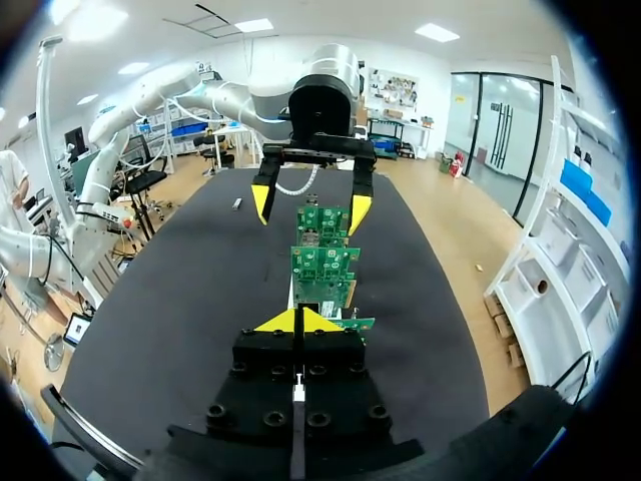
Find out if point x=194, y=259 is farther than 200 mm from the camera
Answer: yes
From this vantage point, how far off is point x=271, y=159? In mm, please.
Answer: 240
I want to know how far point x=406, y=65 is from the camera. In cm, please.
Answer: 288.4
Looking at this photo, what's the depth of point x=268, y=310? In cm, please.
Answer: 30.2
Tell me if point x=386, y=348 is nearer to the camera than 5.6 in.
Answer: no
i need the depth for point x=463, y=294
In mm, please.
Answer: 1172
